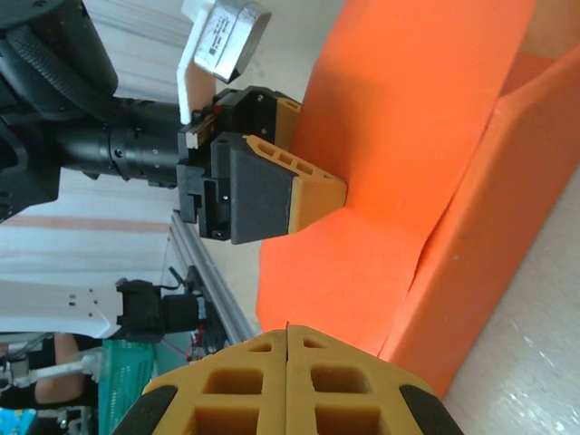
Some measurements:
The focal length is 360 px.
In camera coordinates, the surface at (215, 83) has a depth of 22.6cm.
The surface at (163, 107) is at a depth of 23.1cm.
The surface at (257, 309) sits 28.9cm from the camera.
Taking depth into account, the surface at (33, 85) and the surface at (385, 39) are 18.8cm apart.
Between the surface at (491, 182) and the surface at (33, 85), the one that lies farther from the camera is the surface at (33, 85).
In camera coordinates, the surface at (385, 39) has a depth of 18.0cm.
